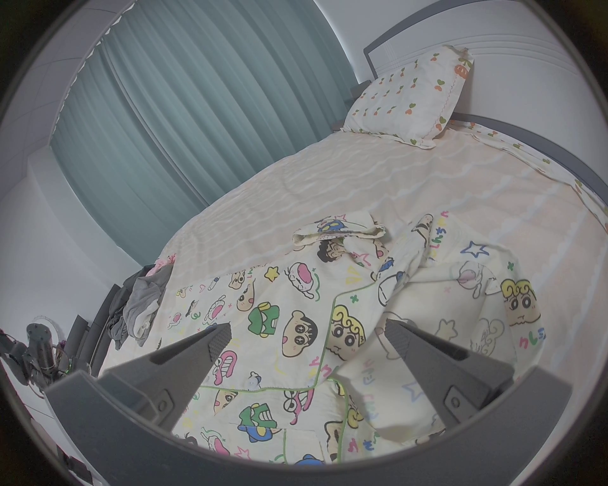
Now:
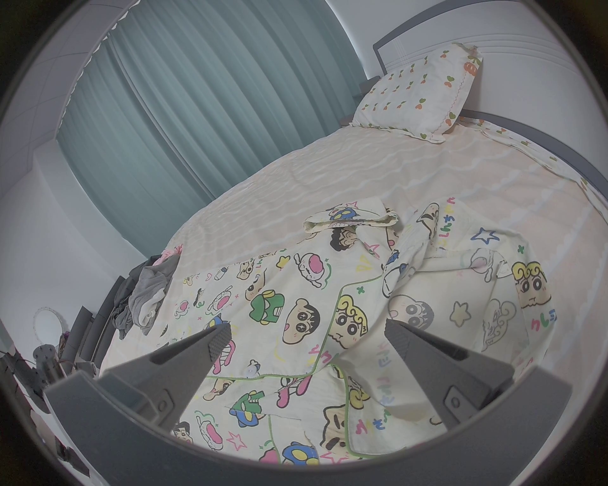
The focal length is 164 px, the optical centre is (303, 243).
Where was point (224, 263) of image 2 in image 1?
[215, 274]
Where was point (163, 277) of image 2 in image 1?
[157, 288]
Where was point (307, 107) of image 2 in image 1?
[298, 112]
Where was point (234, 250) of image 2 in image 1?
[225, 261]
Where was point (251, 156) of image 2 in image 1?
[243, 162]
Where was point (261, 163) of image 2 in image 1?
[253, 170]
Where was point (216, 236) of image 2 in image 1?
[208, 246]
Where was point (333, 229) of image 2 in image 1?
[321, 241]
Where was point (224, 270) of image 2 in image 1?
[216, 279]
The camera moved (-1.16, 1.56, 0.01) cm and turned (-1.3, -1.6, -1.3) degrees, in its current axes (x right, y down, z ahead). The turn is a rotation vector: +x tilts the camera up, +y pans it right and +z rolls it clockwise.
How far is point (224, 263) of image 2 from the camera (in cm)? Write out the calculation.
Same point in image 1: (215, 274)
Lens distortion: too large to triangulate
Estimated depth: about 36.4 cm
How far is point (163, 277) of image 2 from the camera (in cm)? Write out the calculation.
Same point in image 1: (157, 288)
Lens distortion: too large to triangulate
Estimated depth: about 47.0 cm
